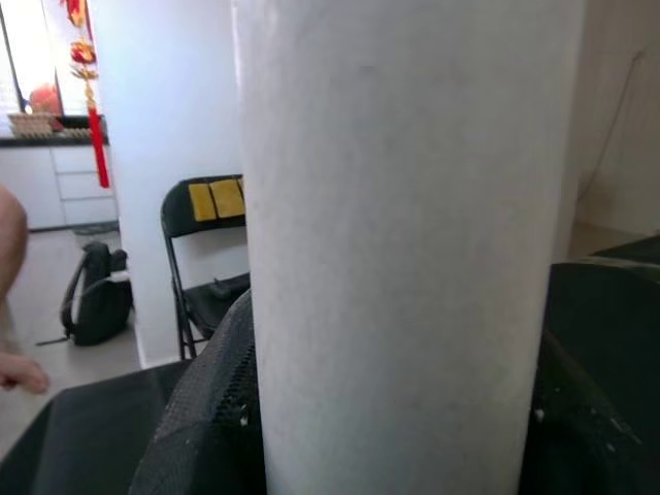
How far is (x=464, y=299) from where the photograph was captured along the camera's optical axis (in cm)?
5.3

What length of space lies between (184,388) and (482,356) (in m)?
0.044

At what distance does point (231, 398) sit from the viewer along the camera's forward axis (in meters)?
0.060

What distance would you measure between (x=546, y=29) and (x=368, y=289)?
3.6 centimetres

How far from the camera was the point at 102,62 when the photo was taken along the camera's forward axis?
3.233ft

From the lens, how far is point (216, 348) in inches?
2.64

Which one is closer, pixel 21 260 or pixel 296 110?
pixel 296 110

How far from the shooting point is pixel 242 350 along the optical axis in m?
0.065

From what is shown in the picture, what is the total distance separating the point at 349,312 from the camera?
52 millimetres

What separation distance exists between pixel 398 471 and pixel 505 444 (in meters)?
0.015

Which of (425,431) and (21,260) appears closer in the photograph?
(425,431)

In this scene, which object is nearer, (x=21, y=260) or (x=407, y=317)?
(x=407, y=317)

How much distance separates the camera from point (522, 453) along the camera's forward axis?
0.200ft

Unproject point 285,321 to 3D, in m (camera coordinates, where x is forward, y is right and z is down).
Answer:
(0.054, -0.006, 0.010)

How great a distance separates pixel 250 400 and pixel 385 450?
20mm

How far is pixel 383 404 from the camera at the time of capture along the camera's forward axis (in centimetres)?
5.3

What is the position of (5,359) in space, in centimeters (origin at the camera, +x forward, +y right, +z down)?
(95.4, -74.4, 25.4)

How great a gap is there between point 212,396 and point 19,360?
116.4cm

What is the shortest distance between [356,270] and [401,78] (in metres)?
0.023

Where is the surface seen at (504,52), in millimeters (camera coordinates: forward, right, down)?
(45, 19, -21)

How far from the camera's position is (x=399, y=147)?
0.047m
